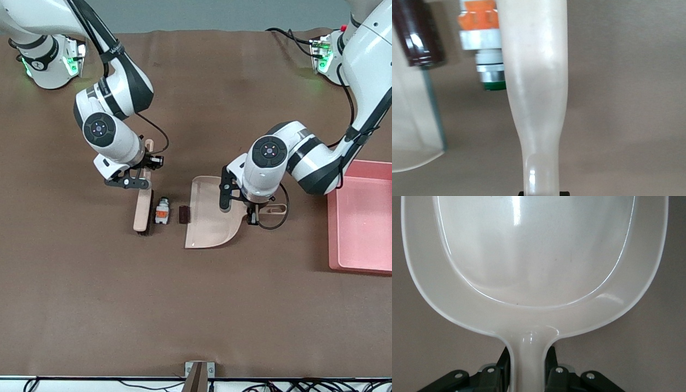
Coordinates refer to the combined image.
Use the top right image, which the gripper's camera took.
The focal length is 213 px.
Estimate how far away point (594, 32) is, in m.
0.17
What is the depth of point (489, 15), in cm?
13.8
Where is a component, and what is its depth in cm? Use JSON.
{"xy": [480, 32], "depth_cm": 14.1}
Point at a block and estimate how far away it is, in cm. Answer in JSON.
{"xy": [415, 31], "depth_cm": 16.3}
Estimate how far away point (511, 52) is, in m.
0.11
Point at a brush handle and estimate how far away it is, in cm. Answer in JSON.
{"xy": [537, 103], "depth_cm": 12.0}
